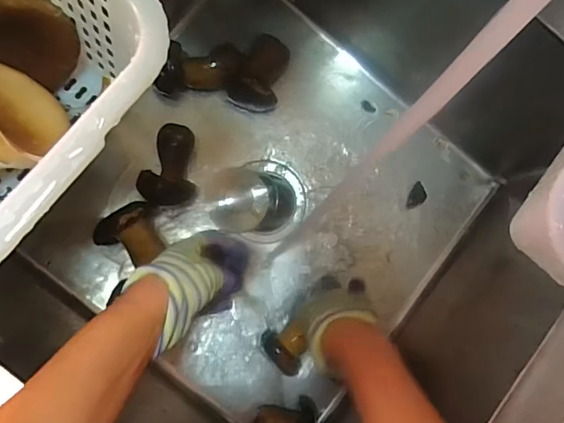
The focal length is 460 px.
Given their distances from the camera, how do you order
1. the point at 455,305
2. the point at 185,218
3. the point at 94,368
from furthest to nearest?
1. the point at 185,218
2. the point at 455,305
3. the point at 94,368

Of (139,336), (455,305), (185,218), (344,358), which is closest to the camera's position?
(139,336)

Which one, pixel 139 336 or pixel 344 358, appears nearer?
pixel 139 336

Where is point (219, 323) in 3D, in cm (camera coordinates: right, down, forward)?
(-8.2, 14.6, 59.8)

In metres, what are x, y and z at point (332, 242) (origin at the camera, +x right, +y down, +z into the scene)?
(0.069, 0.042, 0.627)

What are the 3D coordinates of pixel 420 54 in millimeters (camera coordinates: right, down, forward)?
(185, -210, 615)

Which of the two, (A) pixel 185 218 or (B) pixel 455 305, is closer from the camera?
(B) pixel 455 305

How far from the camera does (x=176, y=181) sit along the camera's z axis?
0.589 m

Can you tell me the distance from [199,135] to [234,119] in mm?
52

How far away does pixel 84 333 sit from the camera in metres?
0.311

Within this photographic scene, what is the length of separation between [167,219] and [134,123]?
133 millimetres

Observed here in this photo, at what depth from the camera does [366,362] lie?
386 mm

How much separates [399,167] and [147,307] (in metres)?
0.421

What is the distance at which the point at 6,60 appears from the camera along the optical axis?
30.1 cm

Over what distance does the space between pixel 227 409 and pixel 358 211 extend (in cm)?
31.1

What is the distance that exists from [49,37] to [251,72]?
12.98 inches

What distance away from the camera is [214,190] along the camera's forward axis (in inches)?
23.98

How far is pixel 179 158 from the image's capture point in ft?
1.921

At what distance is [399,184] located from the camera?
0.643m

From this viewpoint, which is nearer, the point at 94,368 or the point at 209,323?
the point at 94,368

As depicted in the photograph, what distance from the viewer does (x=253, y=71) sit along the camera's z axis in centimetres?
60.8

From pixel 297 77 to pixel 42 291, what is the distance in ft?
1.395

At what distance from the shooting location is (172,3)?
619 mm
